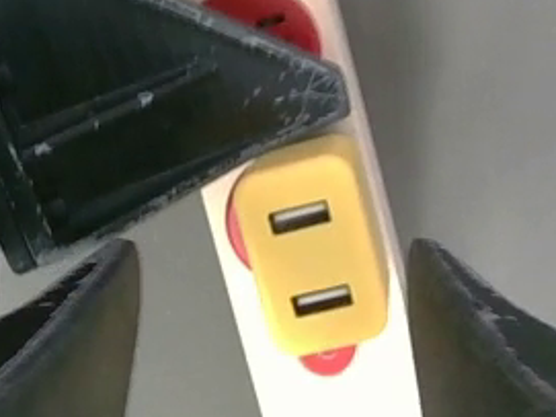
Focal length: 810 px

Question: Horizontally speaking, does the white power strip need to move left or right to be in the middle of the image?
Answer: left

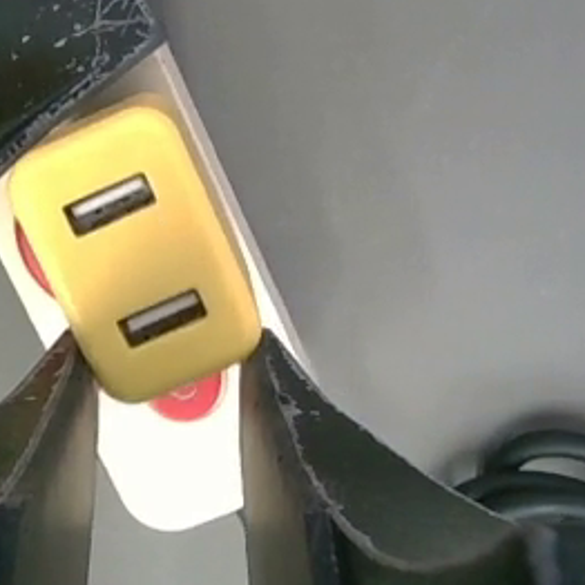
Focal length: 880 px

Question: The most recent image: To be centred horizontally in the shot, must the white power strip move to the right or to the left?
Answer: right

